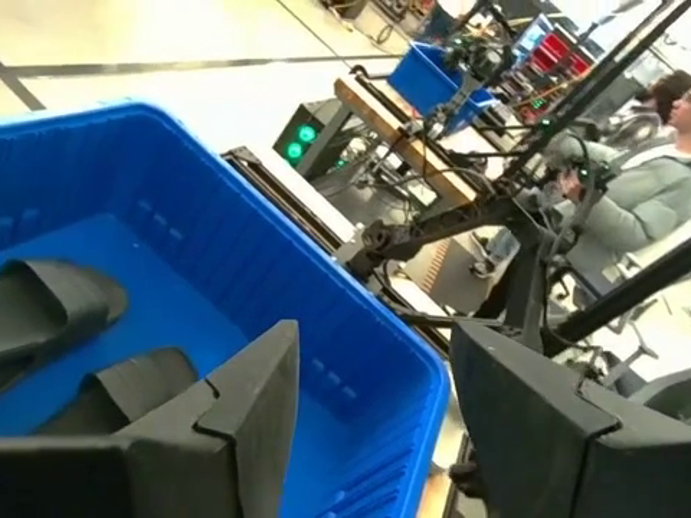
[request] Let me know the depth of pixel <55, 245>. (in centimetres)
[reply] About 60.4 cm
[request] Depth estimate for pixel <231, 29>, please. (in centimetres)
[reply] About 368.9 cm
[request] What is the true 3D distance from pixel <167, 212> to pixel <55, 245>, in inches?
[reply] About 5.8 in
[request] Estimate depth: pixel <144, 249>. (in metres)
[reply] About 0.686 m
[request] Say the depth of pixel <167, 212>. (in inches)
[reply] About 25.7 in
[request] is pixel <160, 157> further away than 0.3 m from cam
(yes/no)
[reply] Yes
